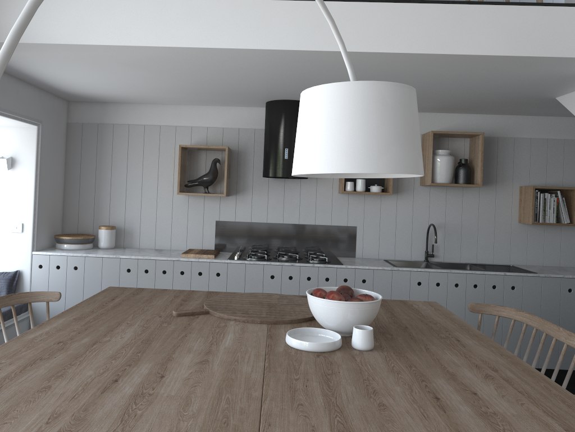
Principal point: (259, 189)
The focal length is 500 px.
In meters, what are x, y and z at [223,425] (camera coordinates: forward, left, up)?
(1.21, 0.09, -0.57)

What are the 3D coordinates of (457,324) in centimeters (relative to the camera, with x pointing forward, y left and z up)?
(229, -92, -62)

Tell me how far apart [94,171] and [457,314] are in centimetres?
354

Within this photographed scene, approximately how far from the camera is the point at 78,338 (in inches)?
73.4

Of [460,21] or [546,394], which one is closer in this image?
[546,394]

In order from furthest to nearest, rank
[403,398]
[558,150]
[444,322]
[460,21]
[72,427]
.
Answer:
[558,150]
[460,21]
[444,322]
[403,398]
[72,427]

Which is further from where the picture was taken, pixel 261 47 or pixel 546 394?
pixel 261 47

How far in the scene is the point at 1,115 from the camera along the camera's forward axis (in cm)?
371

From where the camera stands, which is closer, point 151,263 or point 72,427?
point 72,427

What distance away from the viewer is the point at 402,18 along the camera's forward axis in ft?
9.29

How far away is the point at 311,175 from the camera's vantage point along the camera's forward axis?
191cm

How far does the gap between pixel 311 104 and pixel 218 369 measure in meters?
0.91

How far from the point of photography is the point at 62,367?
1555 mm

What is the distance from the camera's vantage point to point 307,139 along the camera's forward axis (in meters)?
1.62

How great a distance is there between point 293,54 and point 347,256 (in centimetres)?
237

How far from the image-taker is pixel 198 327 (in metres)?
2.08

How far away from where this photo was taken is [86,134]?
4.83 metres

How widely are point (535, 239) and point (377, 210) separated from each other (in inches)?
58.6

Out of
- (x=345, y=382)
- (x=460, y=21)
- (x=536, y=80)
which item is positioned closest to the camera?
(x=345, y=382)

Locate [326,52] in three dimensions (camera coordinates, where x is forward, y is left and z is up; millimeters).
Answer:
(2867, -389, 792)

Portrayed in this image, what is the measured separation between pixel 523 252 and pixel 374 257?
138cm

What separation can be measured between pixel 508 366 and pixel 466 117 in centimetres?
341

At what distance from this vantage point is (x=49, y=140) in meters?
4.48
